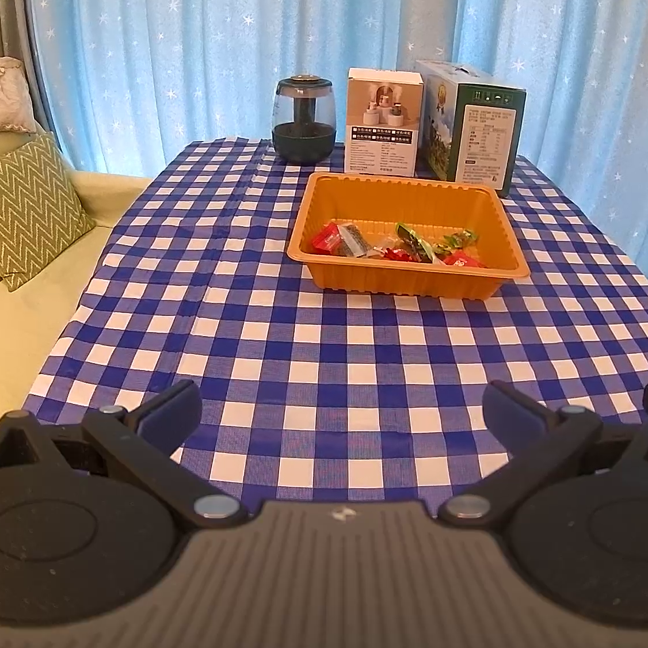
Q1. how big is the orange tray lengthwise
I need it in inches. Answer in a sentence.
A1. I make the orange tray about 10.9 in.

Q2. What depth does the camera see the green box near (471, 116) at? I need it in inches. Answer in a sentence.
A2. That's 25.5 in.

